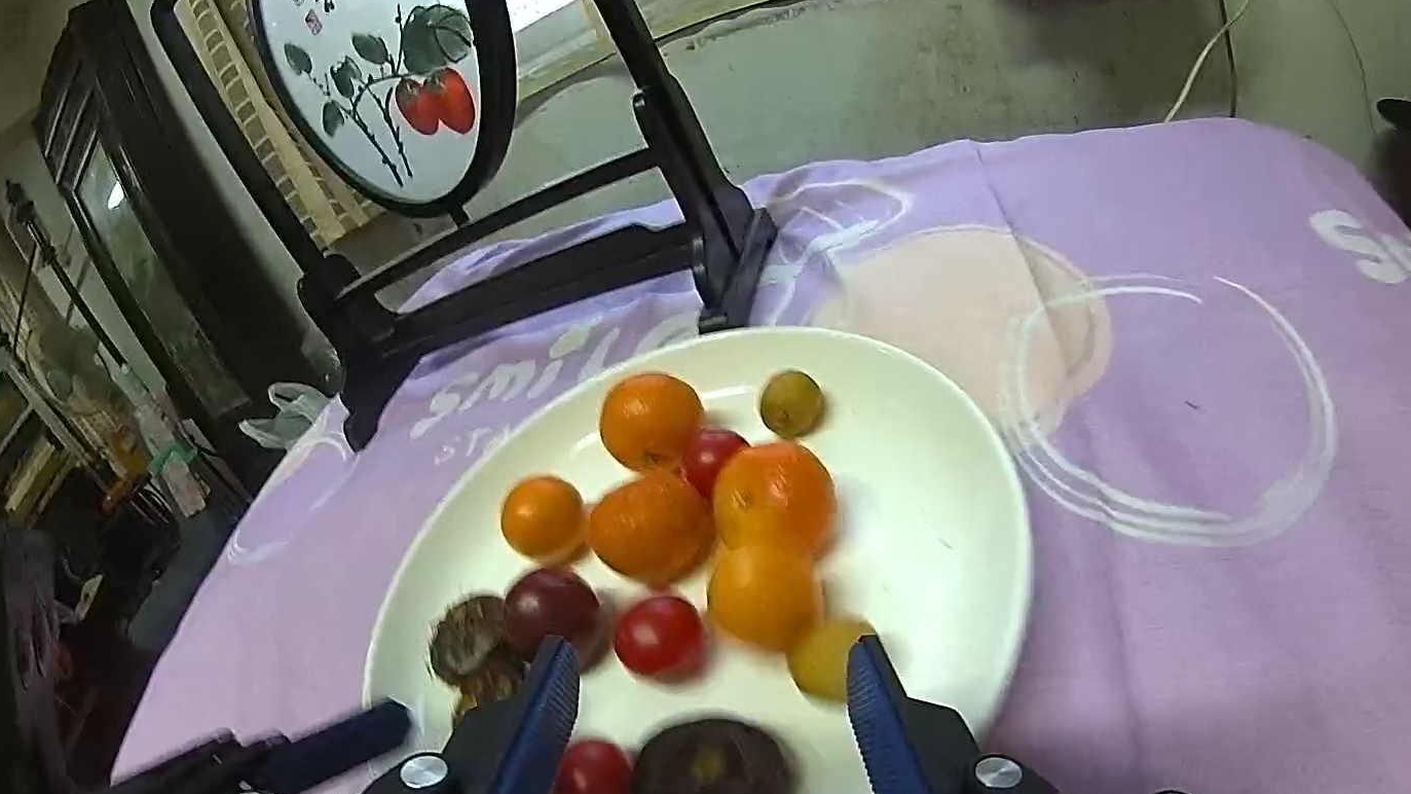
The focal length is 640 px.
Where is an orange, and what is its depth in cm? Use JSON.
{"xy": [651, 413], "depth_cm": 25.8}
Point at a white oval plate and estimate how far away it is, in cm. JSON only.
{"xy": [930, 552], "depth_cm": 20.1}
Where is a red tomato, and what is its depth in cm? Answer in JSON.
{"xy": [594, 776], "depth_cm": 16.9}
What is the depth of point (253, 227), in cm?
116.1
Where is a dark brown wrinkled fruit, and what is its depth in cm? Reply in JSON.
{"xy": [713, 785], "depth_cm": 15.1}
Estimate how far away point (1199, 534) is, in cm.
16.0
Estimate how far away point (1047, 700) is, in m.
0.158
